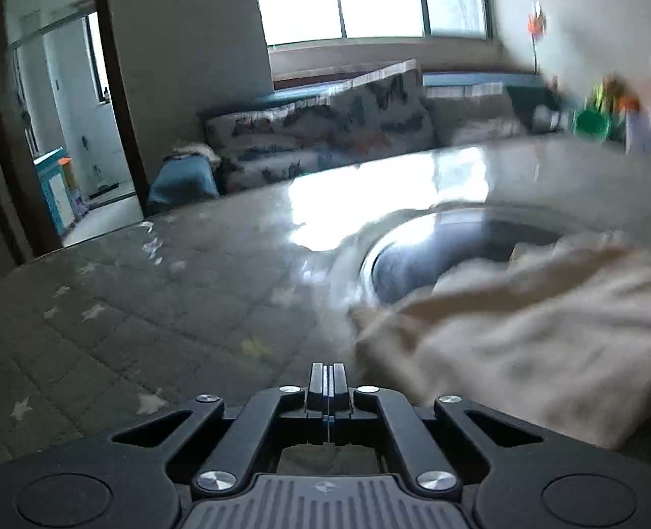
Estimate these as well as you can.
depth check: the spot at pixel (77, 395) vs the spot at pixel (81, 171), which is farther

spot at pixel (81, 171)

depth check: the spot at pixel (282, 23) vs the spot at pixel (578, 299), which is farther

spot at pixel (282, 23)

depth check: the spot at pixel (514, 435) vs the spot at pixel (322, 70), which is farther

spot at pixel (322, 70)

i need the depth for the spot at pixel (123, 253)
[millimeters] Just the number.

428

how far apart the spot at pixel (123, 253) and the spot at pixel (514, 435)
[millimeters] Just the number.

466

